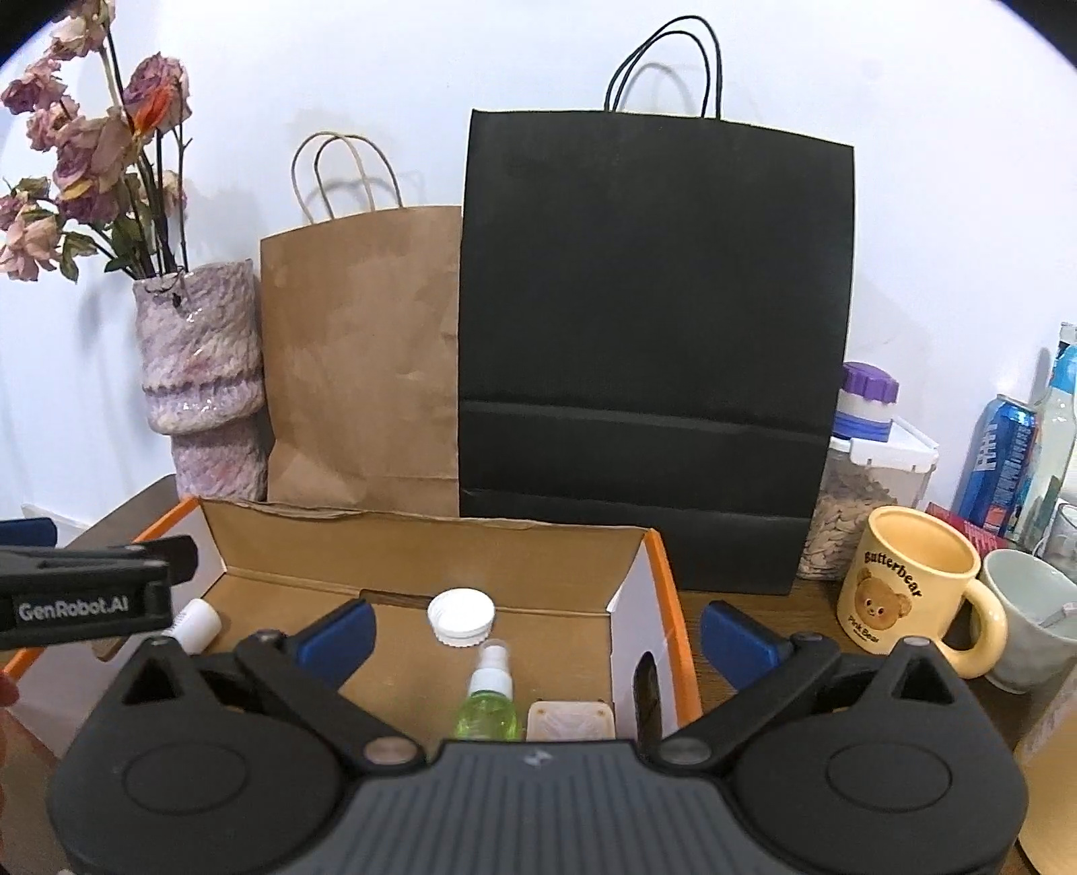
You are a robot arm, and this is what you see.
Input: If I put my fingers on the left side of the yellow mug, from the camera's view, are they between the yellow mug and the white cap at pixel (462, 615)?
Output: Yes
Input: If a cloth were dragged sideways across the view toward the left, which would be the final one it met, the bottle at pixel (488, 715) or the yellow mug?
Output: The bottle
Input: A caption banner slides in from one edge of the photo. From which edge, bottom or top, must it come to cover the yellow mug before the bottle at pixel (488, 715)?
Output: Top
